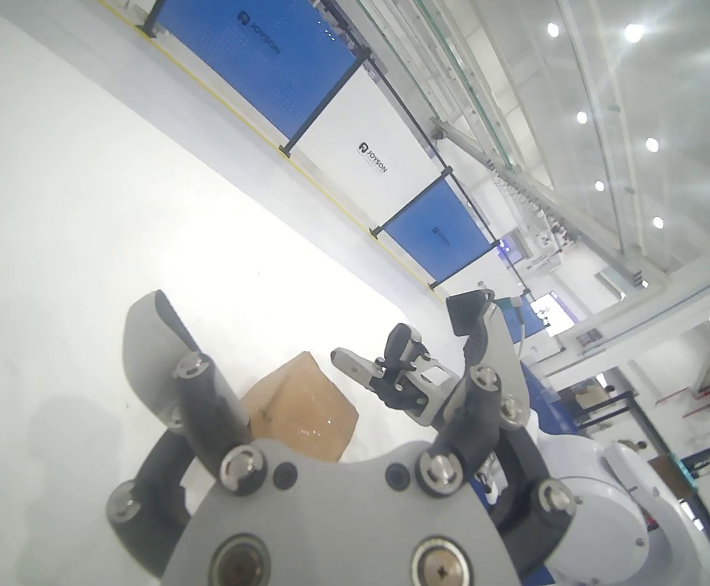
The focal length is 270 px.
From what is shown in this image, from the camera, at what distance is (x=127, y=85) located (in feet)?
4.81

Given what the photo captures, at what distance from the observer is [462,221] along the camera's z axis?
10.938 feet

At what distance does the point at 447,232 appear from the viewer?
3437 millimetres

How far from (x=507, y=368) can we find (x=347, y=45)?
2988mm

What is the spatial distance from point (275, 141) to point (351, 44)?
112.4 centimetres

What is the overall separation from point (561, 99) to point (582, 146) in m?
0.90

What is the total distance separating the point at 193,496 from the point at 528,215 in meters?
7.08

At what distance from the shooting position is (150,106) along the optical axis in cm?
152.3

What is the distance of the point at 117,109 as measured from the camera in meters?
0.35

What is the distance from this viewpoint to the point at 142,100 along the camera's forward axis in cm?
150.3

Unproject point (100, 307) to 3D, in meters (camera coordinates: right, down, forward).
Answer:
(-0.204, 0.012, 0.212)

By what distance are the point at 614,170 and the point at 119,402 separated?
6.18 metres

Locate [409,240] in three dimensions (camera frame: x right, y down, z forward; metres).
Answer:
(0.851, -0.697, 3.515)

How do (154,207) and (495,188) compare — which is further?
(495,188)

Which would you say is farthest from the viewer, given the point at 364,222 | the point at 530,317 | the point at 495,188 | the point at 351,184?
the point at 495,188

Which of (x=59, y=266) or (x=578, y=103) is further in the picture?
(x=578, y=103)

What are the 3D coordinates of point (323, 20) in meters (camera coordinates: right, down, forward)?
(-0.178, -2.224, 2.043)

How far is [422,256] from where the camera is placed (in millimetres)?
3691

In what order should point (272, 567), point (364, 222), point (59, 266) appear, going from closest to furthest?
point (272, 567) → point (59, 266) → point (364, 222)

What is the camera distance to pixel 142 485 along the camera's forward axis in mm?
69

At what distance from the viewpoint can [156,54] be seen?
1.97 meters

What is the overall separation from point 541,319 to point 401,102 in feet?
13.96
